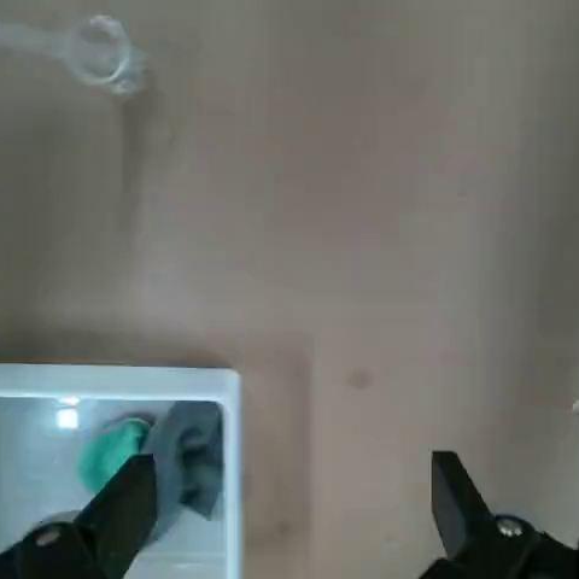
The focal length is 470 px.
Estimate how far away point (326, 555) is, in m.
0.524
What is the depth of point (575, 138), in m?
0.442
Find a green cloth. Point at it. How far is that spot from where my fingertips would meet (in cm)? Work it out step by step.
Where the fingertips would meet: at (298, 454), depth ≈ 15.6 cm
Green cloth: at (106, 452), depth ≈ 47.1 cm
Ahead = object depth − fingertip depth = 47.1 − 15.6 = 31.5 cm
Right of the fingertips ≈ -21.2 cm
Down from the fingertips ≈ 11.0 cm
Distance = √(ahead² + right² + down²) = √(31.5² + (-21.2)² + 11.0²) = 39.5 cm
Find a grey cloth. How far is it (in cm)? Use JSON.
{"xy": [183, 440], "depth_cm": 45.7}
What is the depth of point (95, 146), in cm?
43.4
